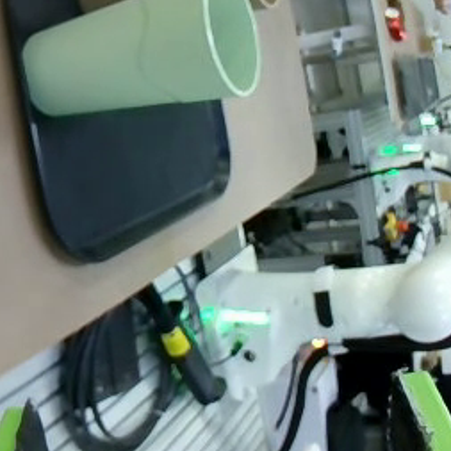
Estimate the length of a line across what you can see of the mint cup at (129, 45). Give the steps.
Real size ≈ 16.8 cm
Edges: (24, 62), (255, 27)
Apparent size = sqrt((255 - 24)^2 + (62 - 27)^2) = 234 px
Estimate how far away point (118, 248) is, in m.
0.527
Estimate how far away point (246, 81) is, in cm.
43.6
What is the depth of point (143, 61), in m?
0.410
